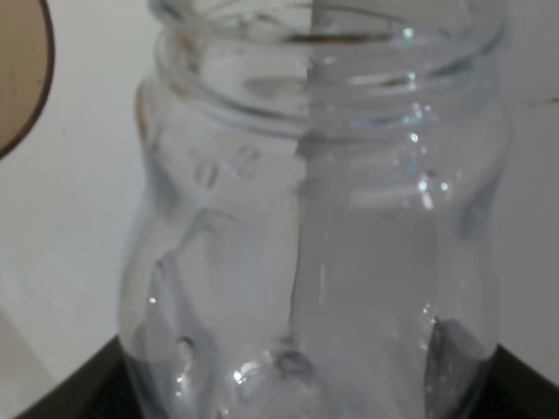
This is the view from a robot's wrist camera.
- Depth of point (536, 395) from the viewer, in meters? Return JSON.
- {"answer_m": 0.082}
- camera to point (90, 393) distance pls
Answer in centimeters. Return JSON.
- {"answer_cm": 9.3}
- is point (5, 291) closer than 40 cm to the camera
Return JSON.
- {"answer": true}
